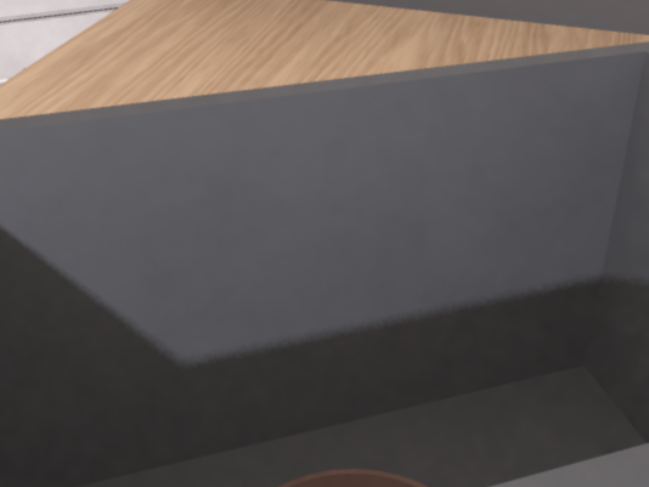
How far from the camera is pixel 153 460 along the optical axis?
506 millimetres

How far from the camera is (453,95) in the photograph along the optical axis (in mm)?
434

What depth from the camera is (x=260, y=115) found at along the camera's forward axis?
41.0 cm

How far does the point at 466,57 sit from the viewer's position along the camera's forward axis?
1.020 m

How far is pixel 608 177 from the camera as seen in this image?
492mm

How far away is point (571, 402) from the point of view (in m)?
0.546

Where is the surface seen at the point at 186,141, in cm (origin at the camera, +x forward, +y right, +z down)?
(40.6, -6.2, -4.6)

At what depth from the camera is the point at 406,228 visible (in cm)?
47.0

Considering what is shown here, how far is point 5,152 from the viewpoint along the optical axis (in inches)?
15.15

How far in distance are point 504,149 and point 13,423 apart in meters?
0.288

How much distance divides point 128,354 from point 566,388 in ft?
0.896

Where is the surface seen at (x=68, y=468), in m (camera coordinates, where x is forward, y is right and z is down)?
(0.490, -0.137, 0.121)

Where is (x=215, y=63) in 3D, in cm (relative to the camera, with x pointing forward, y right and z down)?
(100.5, -12.2, -20.2)

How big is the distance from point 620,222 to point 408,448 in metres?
0.179

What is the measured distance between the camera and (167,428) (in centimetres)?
49.6
